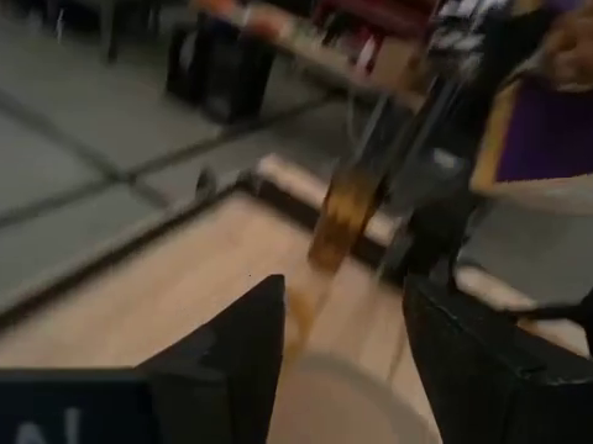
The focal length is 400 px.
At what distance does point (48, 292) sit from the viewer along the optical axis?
1.573 feet

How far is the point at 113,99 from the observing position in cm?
264.3

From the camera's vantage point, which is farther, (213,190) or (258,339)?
(213,190)

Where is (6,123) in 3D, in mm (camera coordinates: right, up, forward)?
(-1478, 502, 2089)

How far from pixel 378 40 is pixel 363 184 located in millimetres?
2325

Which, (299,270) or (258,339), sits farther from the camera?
(299,270)

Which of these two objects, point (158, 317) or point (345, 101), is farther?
point (345, 101)

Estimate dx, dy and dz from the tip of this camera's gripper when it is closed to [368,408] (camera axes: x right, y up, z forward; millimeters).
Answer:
(62, -178, 308)

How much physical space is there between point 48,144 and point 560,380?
2.421 meters

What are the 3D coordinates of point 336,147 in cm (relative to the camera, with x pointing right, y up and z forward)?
(32.4, 59.8, 319.6)

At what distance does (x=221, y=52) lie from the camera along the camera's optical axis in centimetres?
265.7

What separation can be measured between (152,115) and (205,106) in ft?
1.295

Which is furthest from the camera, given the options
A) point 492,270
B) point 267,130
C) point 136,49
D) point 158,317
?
point 136,49

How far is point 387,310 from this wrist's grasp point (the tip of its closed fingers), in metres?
0.570

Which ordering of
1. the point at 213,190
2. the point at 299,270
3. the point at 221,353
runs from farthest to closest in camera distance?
the point at 213,190
the point at 299,270
the point at 221,353

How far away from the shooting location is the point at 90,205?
181.8cm

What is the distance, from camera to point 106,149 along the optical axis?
2.191 meters

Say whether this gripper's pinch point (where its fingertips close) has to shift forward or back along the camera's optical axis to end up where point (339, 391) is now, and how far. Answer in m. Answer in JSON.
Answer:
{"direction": "forward", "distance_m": 0.313}

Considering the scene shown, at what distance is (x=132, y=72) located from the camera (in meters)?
3.051

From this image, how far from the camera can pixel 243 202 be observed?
76.3cm

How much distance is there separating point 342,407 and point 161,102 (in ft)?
9.127

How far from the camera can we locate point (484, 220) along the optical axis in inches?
119.83

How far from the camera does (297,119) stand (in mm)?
3384

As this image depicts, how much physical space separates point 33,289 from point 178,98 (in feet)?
8.751

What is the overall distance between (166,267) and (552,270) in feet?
9.683

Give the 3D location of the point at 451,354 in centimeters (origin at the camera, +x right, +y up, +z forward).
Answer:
(3.0, -2.6, 7.6)

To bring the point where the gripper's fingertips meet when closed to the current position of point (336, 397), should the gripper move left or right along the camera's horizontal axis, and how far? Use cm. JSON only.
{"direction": "right", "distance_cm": 2.9}
